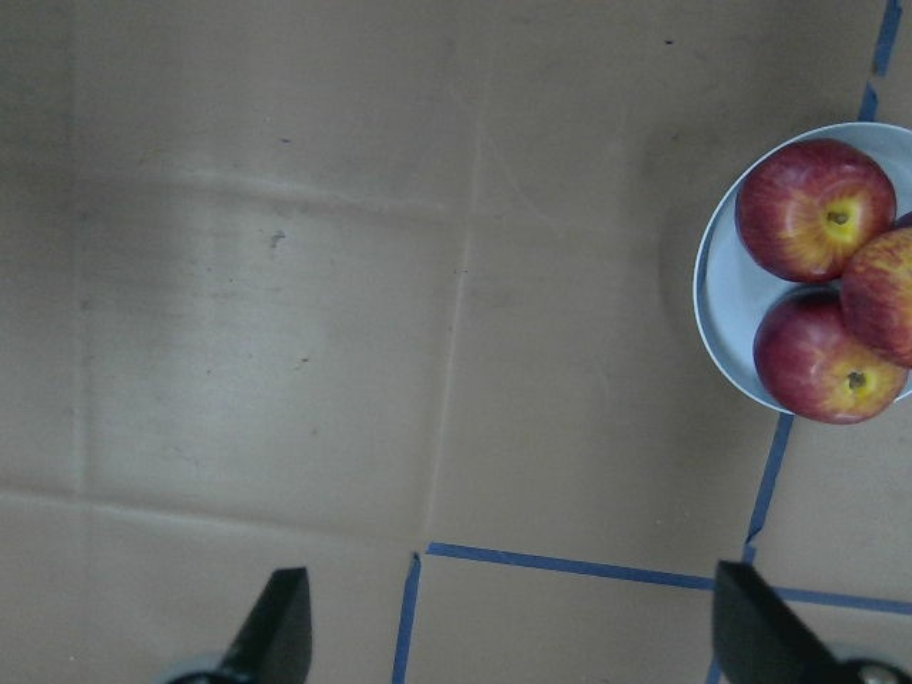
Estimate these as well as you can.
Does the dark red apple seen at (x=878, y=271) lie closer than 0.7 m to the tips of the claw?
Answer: Yes
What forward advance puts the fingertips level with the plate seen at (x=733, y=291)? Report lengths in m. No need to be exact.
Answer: 0.26 m
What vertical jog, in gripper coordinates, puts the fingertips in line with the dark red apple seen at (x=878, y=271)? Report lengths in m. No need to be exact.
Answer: Up 0.08 m
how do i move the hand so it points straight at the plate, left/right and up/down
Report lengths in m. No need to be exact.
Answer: Right 0.16 m and up 0.07 m
